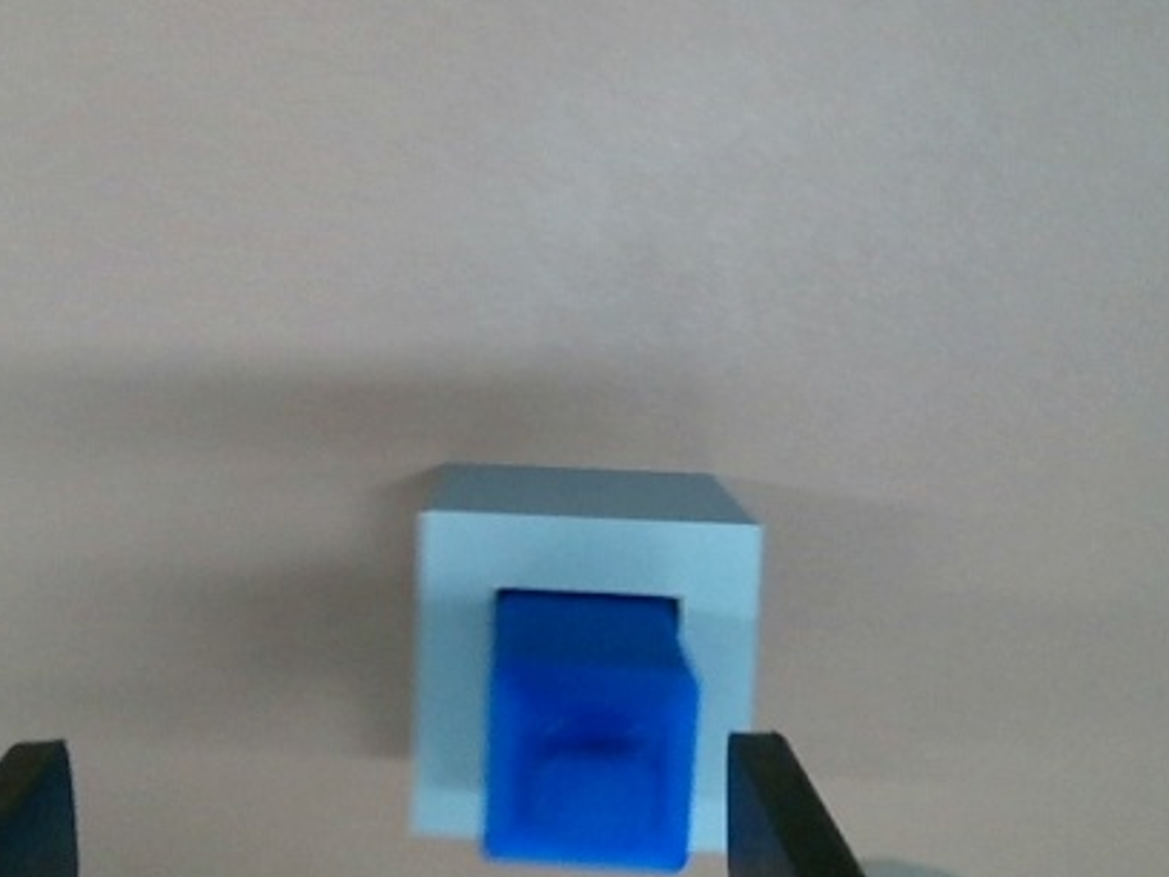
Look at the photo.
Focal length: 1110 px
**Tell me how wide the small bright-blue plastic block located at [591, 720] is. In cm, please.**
Best guess: 4.6 centimeters.

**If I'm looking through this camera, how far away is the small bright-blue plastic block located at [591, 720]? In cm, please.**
It's 25.0 centimeters away.

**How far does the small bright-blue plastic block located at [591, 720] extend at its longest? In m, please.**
0.067 meters.

